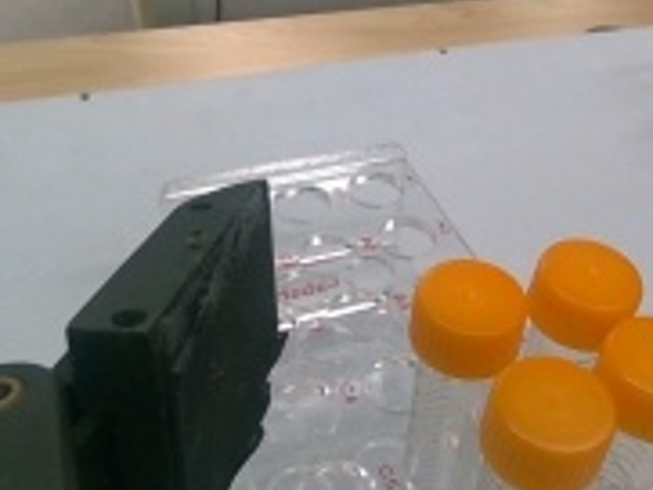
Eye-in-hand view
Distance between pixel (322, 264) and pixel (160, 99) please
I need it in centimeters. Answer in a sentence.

The actual distance between pixel (322, 264) and pixel (160, 99) is close to 21.8 cm.

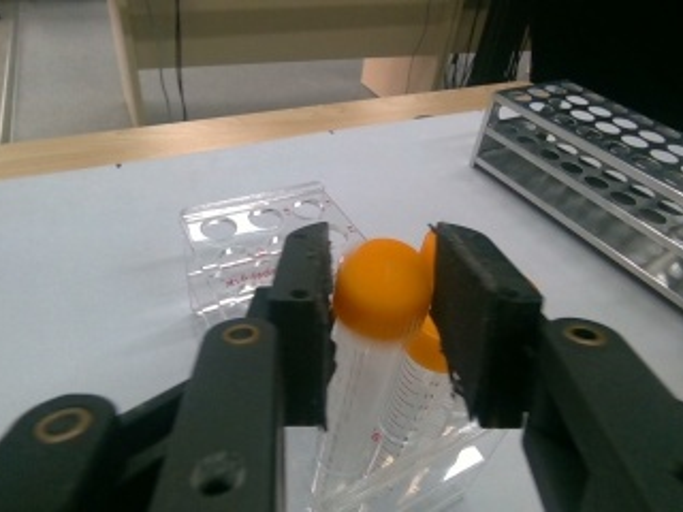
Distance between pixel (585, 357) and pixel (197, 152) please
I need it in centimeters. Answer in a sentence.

The actual distance between pixel (585, 357) and pixel (197, 152) is close to 42.7 cm.

